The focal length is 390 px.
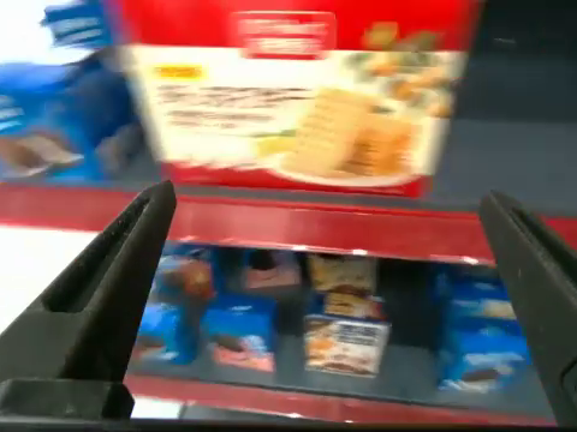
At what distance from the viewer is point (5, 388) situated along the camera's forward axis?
6.4cm

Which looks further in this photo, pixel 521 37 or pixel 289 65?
pixel 521 37

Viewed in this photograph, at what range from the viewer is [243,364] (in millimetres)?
630

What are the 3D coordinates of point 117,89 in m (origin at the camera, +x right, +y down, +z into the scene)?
(-0.145, -0.107, 0.336)

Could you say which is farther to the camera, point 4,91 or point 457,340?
point 457,340

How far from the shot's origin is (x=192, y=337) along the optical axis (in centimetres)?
66.3

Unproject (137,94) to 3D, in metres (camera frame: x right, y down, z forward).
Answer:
(-0.139, -0.113, 0.367)

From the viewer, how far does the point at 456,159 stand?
34.5 centimetres

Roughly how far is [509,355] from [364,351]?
192 millimetres

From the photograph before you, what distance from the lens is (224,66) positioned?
0.253 metres

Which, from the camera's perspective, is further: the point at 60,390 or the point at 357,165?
the point at 357,165

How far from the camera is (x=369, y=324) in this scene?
20.46 inches

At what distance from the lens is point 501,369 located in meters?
0.543

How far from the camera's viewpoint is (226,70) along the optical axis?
25.4 cm

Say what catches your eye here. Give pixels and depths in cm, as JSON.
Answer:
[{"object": "red cracker box", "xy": [296, 97], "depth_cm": 26.2}, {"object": "blue snack pack", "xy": [25, 114], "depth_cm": 29.6}, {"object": "pale box", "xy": [340, 342], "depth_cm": 55.9}]

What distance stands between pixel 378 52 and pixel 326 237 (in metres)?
0.146

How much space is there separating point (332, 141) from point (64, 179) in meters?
0.228

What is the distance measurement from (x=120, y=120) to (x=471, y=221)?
0.302 meters
